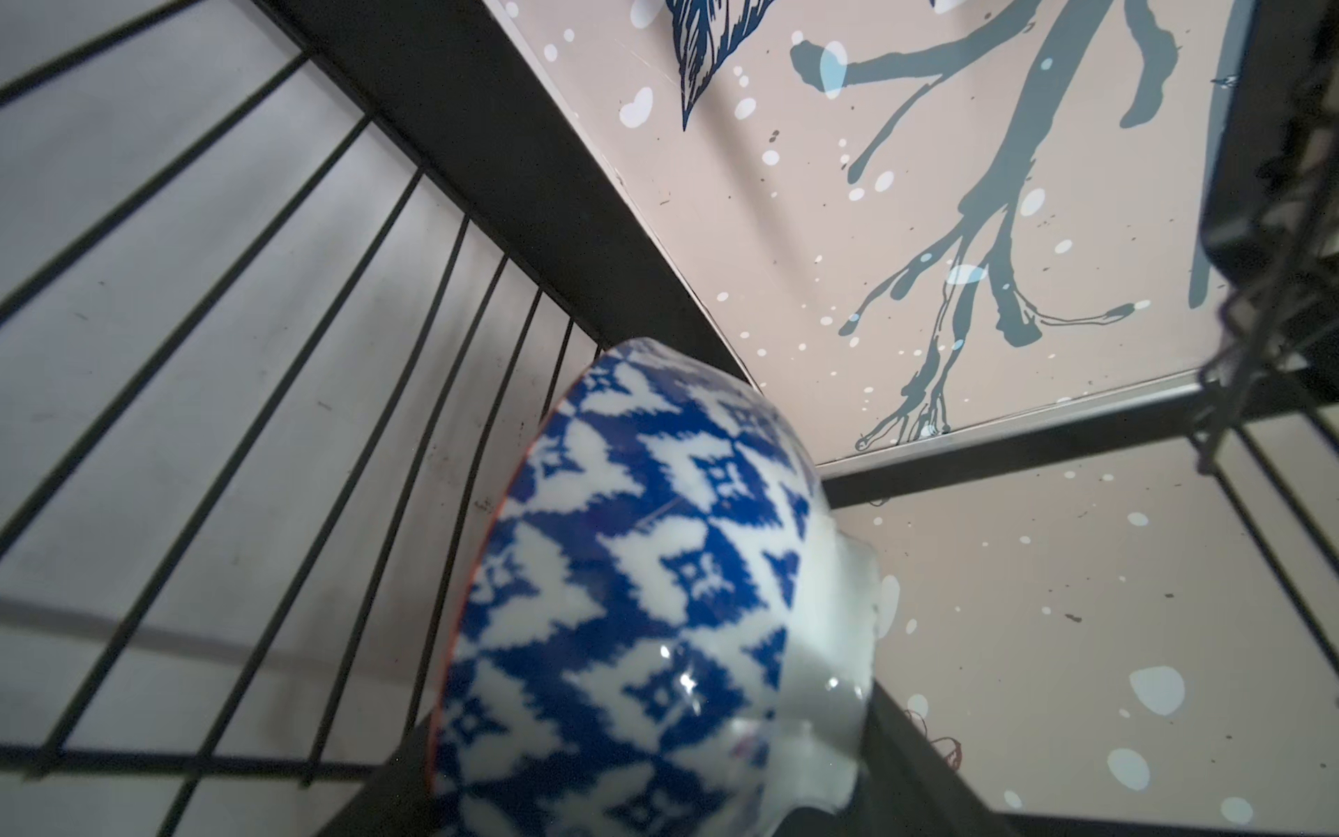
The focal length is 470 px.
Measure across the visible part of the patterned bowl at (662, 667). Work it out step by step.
Real size ≈ 6.6 cm
Edge pixels: (472, 581), (875, 609)
Size in the image = sqrt((875 - 472)^2 + (609 - 581)^2) = 404 px
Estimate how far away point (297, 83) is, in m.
0.13
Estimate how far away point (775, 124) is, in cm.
33.8
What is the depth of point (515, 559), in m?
0.07
